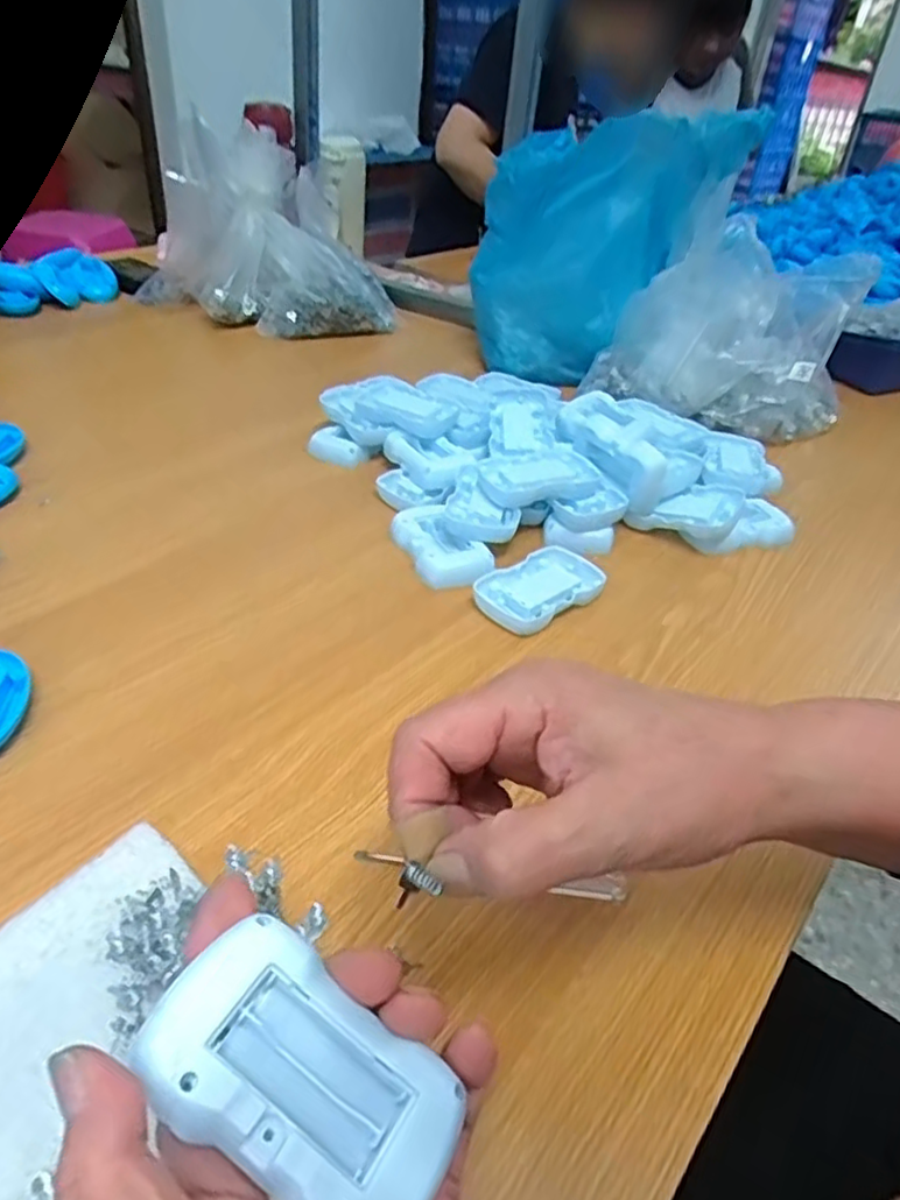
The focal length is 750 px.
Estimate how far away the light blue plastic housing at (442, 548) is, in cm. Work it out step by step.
Edge pixels: (412, 507), (471, 586)
Physical size ≈ 7.2 cm
Size in the image = √((471 − 412)² + (586 − 507)²) = 99 px
Distance = focal length × physical size / size in the image = 750 × 7.2 / 99 = 54.5 cm
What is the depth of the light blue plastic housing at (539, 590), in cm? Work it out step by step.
Edge pixels: (488, 618), (590, 562)
Physical size ≈ 8.0 cm
Size in the image = √((590 − 488)² + (618 − 562)²) = 116 px
Distance = focal length × physical size / size in the image = 750 × 8.0 / 116 = 51.7 cm
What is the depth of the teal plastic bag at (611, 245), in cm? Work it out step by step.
Edge pixels: (487, 368), (772, 117)
Physical size ≈ 39.6 cm
Size in the image = √((772 − 487)² + (368 − 117)²) = 380 px
Distance = focal length × physical size / size in the image = 750 × 39.6 / 380 = 78.2 cm
